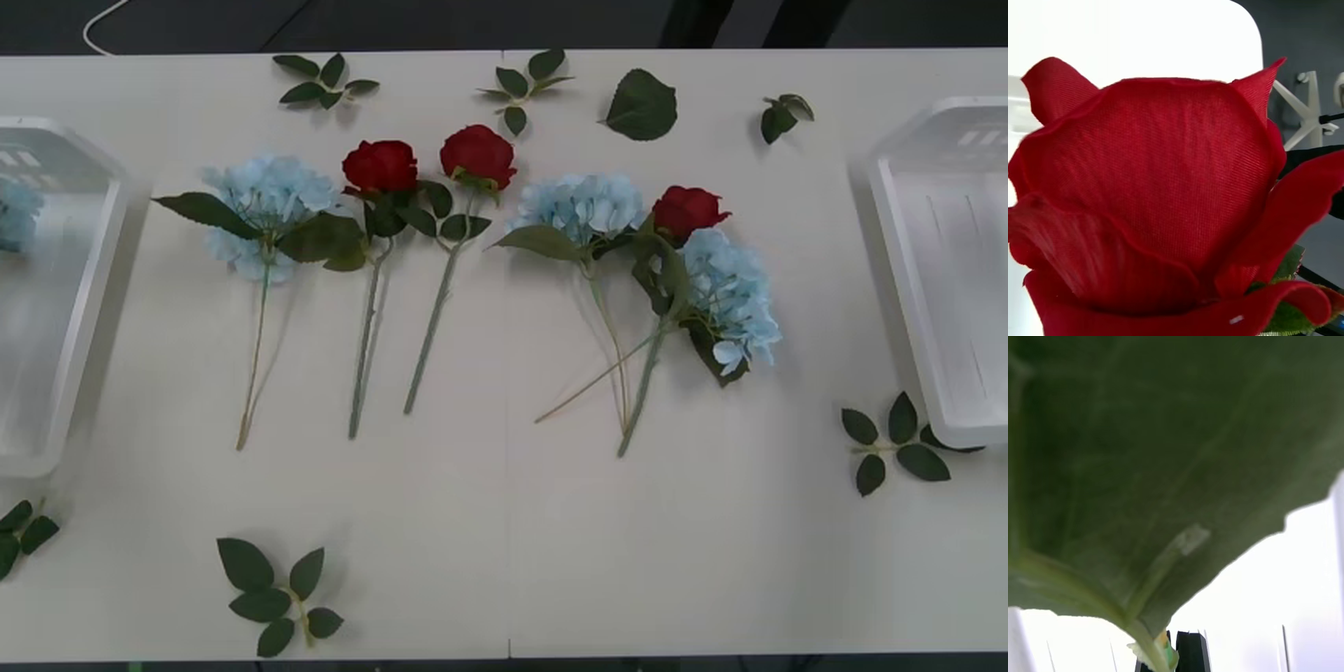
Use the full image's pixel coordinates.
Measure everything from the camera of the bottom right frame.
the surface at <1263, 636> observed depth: 168 millimeters
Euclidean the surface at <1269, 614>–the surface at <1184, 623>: 52 millimeters
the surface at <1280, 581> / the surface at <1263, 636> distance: 37 millimeters
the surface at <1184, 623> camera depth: 173 millimeters
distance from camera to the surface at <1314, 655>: 164 millimeters
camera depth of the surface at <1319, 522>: 156 millimeters
